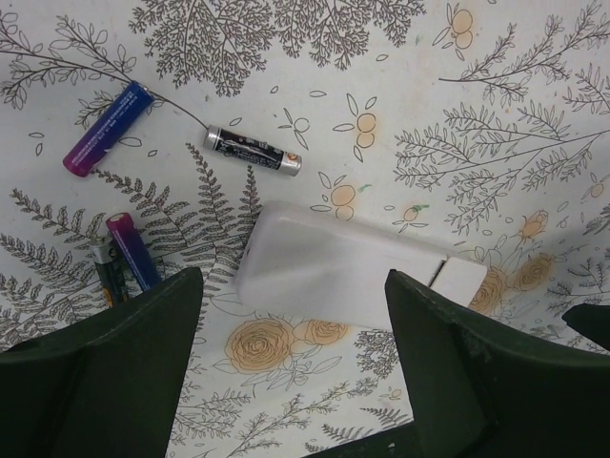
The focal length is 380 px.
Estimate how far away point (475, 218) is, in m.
0.217
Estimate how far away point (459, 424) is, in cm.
8.1
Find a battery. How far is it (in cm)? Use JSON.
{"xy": [134, 100], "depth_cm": 13.9}
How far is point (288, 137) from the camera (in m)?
0.169
